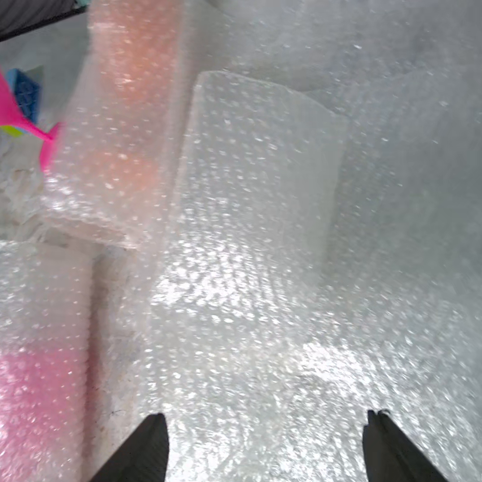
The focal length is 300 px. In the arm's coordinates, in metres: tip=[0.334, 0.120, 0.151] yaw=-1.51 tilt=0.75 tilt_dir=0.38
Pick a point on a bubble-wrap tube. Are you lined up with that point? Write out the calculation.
Bubble-wrap tube: pixel (109, 180)
Going straight down, the gripper lands at: (311, 378)
Error right in the image ≈ -0.140 m
Error up in the image ≈ 0.137 m
Image right, in the arm's axes = (cos(yaw), sin(yaw)) = (cos(-1.51), sin(-1.51)) = (0.061, -0.998)
Image up, in the arm's axes = (-sin(yaw), cos(yaw)) = (0.998, 0.061)
Move = error right × image right + error up × image up = -0.140 × (0.061, -0.998) + 0.137 × (0.998, 0.061) = (0.128, 0.148) m
Goal = tip + move = (0.334, 0.120) + (0.128, 0.148) = (0.462, 0.268) m
Distance to move = √(0.128² + 0.148²) = 0.196 m
Lined up (within 0.02 m)? 0.196 ≥ 0.02, so no
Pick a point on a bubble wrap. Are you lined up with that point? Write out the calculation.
Bubble wrap: pixel (14, 401)
Going straight down, the gripper lands at: (311, 378)
Error right in the image ≈ -0.219 m
Error up in the image ≈ -0.018 m
Image right, in the arm's axes = (cos(yaw), sin(yaw)) = (cos(-1.51), sin(-1.51)) = (0.061, -0.998)
Image up, in the arm's axes = (-sin(yaw), cos(yaw)) = (0.998, 0.061)
Move = error right × image right + error up × image up = -0.219 × (0.061, -0.998) + (-0.018) × (0.998, 0.061) = (-0.031, 0.217) m
Goal = tip + move = (0.334, 0.120) + (-0.031, 0.217) = (0.303, 0.337) m
Distance to move = √((-0.031)² + 0.217²) = 0.219 m
Lined up (within 0.02 m)? 0.219 ≥ 0.02, so no
